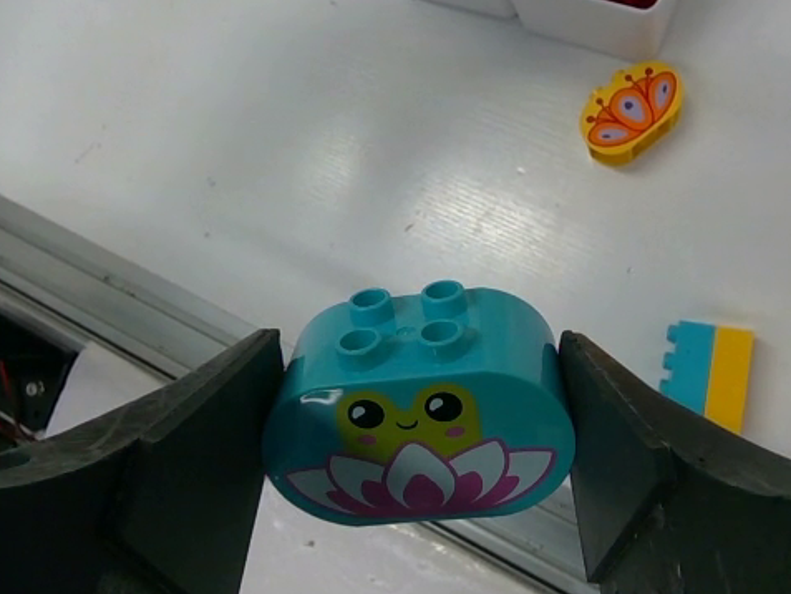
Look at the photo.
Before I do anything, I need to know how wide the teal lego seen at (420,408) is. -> About 5.5 centimetres
